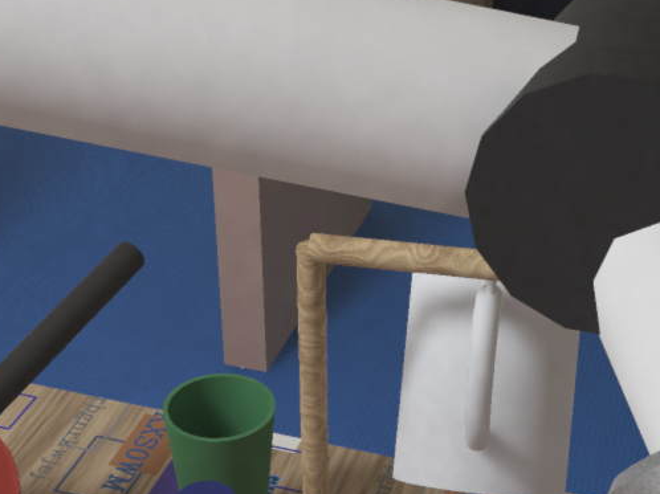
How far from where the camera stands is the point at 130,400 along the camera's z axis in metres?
2.099

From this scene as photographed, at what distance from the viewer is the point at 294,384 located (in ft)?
6.998

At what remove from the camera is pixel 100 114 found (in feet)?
0.949

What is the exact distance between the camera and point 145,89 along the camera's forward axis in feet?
0.931

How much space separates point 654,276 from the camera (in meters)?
0.276

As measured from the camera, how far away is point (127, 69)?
28.3cm

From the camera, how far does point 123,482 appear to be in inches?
34.56

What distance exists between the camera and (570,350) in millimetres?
539

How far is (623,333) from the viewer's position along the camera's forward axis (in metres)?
0.282
